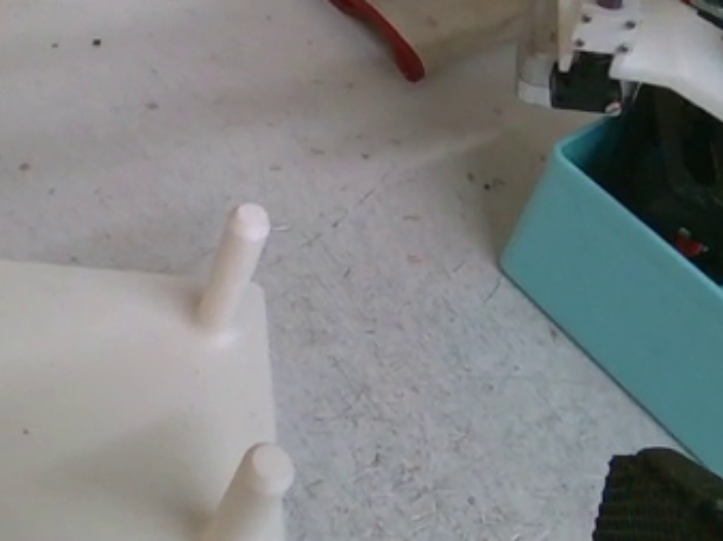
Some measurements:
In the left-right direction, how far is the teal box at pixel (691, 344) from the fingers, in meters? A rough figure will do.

Around 0.15m to the right.

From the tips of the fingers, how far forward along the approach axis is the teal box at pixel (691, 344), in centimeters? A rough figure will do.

18cm along the approach axis.

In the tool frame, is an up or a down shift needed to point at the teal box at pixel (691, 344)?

Move down.

